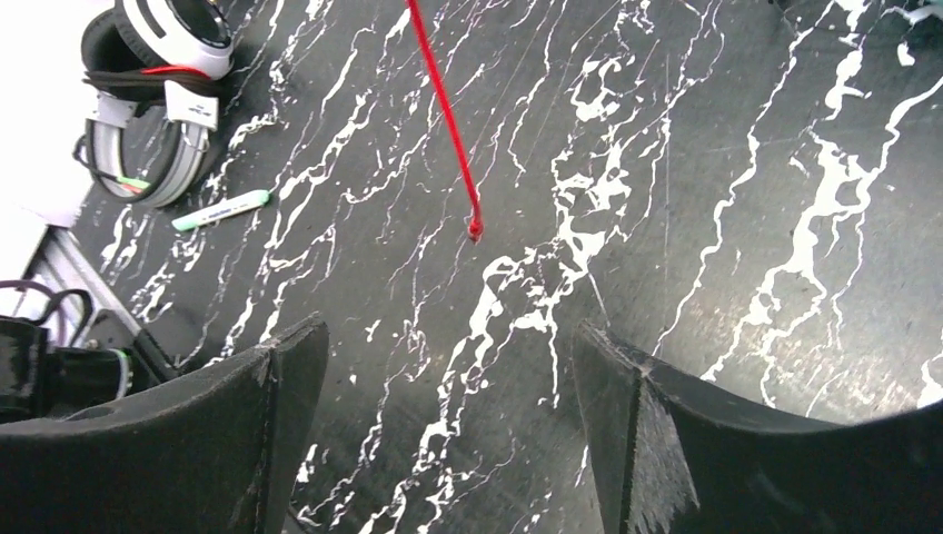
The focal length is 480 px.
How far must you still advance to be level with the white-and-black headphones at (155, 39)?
34.7 centimetres or so.
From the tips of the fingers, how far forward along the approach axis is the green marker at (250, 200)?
That'd be 23.2 centimetres.
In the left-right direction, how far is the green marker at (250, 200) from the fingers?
About 18.0 centimetres left.
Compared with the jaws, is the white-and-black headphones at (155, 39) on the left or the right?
Left, no doubt.
